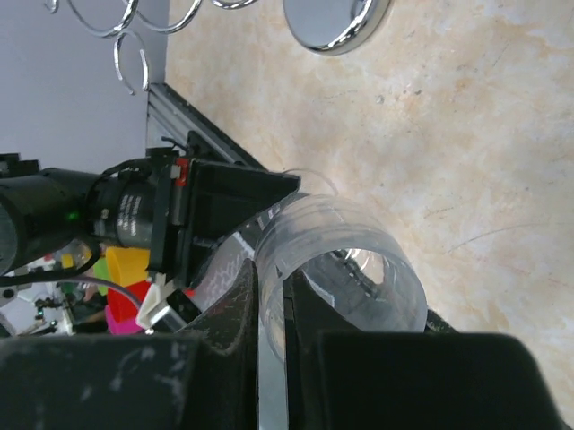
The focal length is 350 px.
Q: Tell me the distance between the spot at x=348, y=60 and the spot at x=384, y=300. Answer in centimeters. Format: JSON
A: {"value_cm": 30.9}
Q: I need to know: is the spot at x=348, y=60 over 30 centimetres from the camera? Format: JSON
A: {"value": true}
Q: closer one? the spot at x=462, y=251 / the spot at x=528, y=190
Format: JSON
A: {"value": "spot at x=528, y=190"}
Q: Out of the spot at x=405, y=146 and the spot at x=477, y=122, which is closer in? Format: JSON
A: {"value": "spot at x=477, y=122"}
